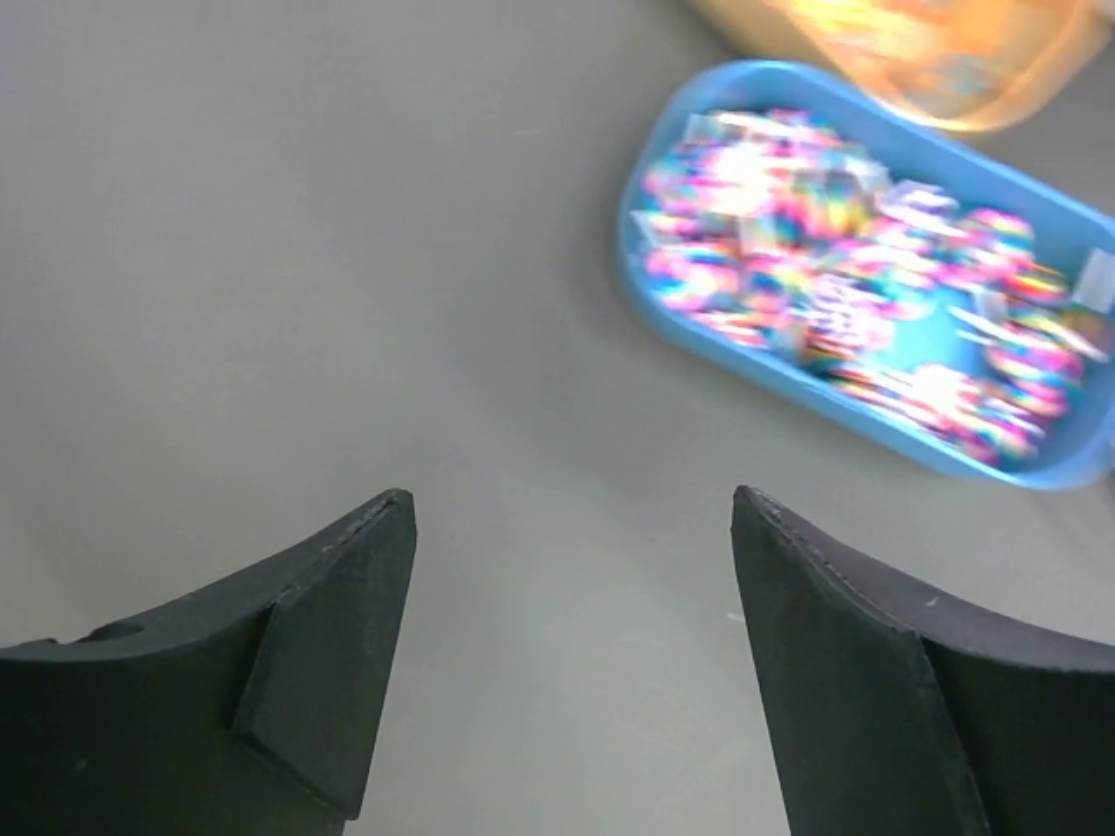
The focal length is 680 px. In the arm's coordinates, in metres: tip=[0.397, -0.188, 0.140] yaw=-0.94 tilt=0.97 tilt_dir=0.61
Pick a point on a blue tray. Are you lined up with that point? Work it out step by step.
Blue tray: at (1074, 457)
Going straight down, the gripper lands at: (563, 497)
Offset right in the image ≈ 0.181 m
Offset up in the image ≈ 0.014 m
Image right, in the arm's axes = (cos(yaw), sin(yaw)) = (cos(-0.94), sin(-0.94)) = (0.590, -0.808)
Image up, in the arm's axes = (-sin(yaw), cos(yaw)) = (0.808, 0.590)
Move = offset right × image right + offset up × image up = 0.181 × (0.590, -0.808) + 0.014 × (0.808, 0.590) = (0.118, -0.138) m
New position = tip + move = (0.397, -0.188) + (0.118, -0.138) = (0.515, -0.326) m
Length of the move = √(0.118² + (-0.138)²) = 0.182 m
Lined up (within 0.02 m)? 0.182 ≥ 0.02, so no
